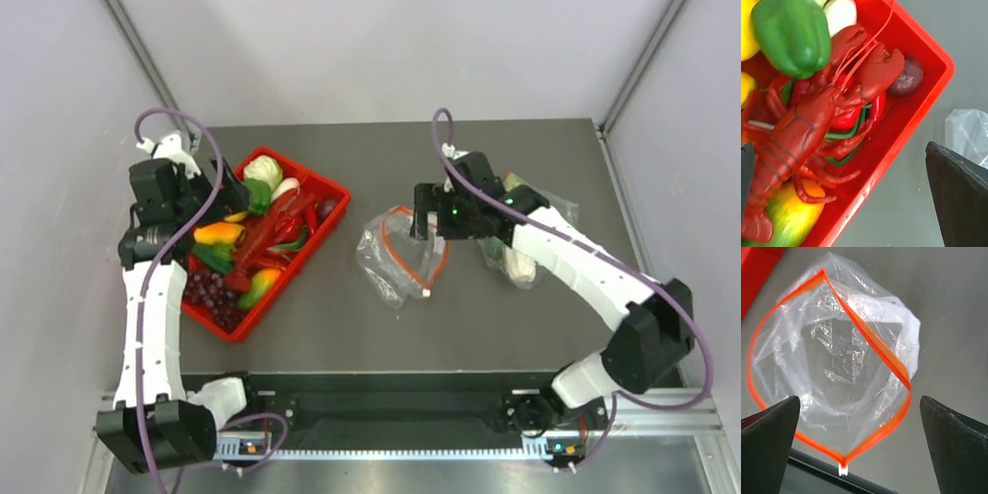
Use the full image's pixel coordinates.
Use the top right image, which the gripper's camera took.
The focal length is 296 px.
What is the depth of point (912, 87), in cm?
40.3
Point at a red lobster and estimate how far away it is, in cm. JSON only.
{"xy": [818, 111], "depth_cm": 30.8}
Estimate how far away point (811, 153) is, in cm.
31.1
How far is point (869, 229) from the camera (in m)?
0.417
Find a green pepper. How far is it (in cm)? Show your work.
Location: (792, 32)
Opposite edges: (761, 50), (825, 17)
Size in pixels = sqrt((825 - 761)^2 + (50 - 17)^2) = 72 px
True size ≈ 7.5 cm
Depth = focal length * true size / size in pixels = 296 * 7.5 / 72 = 30.8 cm
